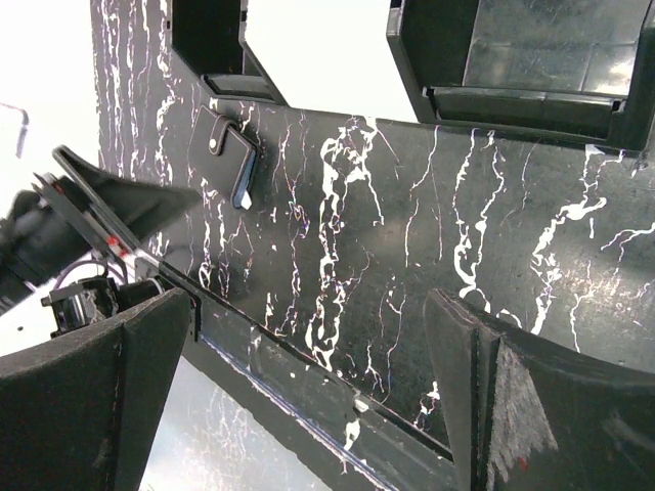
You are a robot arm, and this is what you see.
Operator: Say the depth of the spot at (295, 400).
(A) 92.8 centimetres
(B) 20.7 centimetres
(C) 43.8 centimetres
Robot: C
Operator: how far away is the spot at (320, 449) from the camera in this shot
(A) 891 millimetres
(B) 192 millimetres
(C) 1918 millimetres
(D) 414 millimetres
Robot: D
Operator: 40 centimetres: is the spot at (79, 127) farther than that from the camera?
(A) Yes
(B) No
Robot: A
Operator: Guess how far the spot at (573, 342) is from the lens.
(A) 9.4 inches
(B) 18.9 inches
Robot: A
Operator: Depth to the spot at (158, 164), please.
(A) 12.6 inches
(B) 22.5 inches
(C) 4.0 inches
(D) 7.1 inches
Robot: B
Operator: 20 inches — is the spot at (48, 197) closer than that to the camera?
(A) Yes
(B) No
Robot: A
